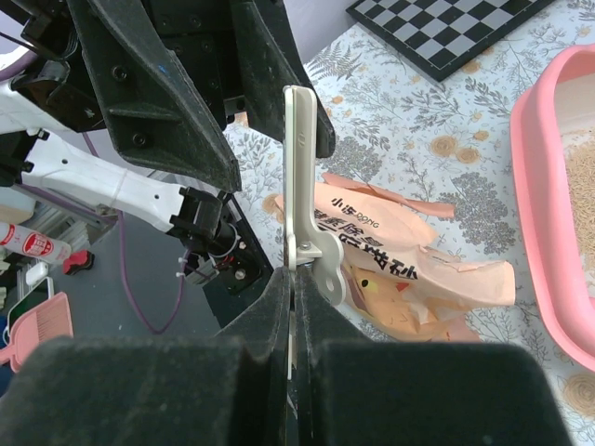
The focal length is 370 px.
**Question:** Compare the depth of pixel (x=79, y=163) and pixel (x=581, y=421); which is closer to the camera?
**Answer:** Pixel (x=581, y=421).

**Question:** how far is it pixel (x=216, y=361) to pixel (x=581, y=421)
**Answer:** My estimate is 19.5 inches.

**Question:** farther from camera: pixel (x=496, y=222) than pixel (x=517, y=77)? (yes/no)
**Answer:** no

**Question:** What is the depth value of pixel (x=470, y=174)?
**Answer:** Close to 21.1 inches.

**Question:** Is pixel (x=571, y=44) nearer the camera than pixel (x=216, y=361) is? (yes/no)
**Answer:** no

